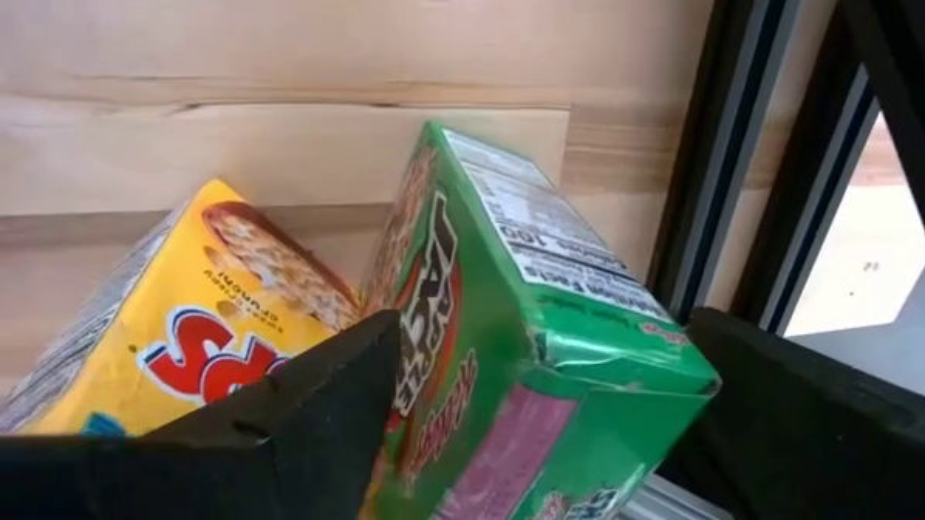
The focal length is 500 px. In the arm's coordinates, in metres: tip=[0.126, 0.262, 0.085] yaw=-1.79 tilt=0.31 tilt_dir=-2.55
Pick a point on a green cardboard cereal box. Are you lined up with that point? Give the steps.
Green cardboard cereal box: at (554, 386)
Spot straight below the gripper: (553, 326)
Gap right in the picture ≈ -0.010 m
Gap up in the picture ≈ 0.015 m, ignoring height (the point only appears below the landing spot because of the viewpoint)
Picture right, in the arm's axes = (cos(yaw), sin(yaw)) = (cos(-1.79), sin(-1.79)) = (-0.217, -0.976)
Picture up, in the arm's axes = (-sin(yaw), cos(yaw)) = (0.976, -0.217)
Move = gap right × picture right + gap up × picture up = -0.010 × (-0.217, -0.976) + 0.015 × (0.976, -0.217) = (0.017, 0.007) m
Goal = tip + move = (0.126, 0.262) + (0.017, 0.007) = (0.143, 0.269) m
Distance to move = √(0.017² + 0.007²) = 0.018 m
Lined up (within 0.02 m)? 0.018 < 0.02, so yes
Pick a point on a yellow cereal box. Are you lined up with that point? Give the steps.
Yellow cereal box: at (218, 301)
Spot straight below the gripper: (553, 326)
Gap right in the picture ≈ -0.077 m
Gap up in the picture ≈ -0.007 m, ignoring height (the point only appears above the landing spot because of the viewpoint)
Picture right, in the arm's axes = (cos(yaw), sin(yaw)) = (cos(-1.79), sin(-1.79)) = (-0.217, -0.976)
Picture up, in the arm's axes = (-sin(yaw), cos(yaw)) = (0.976, -0.217)
Move = gap right × picture right + gap up × picture up = -0.077 × (-0.217, -0.976) + (-0.007) × (0.976, -0.217) = (0.010, 0.077) m
Goal = tip + move = (0.126, 0.262) + (0.010, 0.077) = (0.136, 0.339) m
Distance to move = √(0.010² + 0.077²) = 0.078 m
Lined up (within 0.02 m)? 0.078 ≥ 0.02, so no
